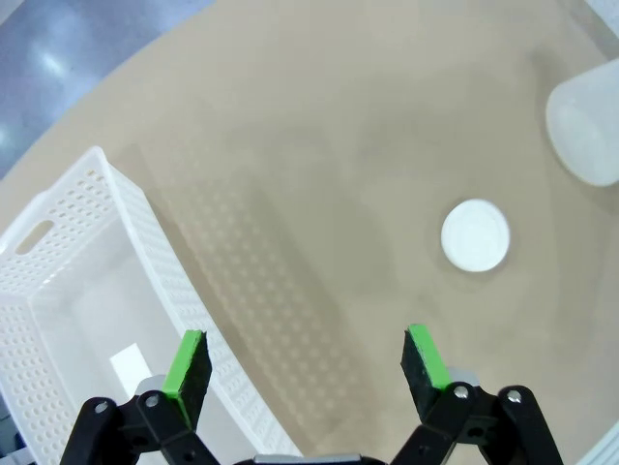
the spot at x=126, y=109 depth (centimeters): 29.9
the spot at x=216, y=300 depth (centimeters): 26.6
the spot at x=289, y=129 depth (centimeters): 27.8
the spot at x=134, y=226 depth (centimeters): 20.7
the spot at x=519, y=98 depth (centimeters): 26.4
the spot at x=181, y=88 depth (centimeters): 29.5
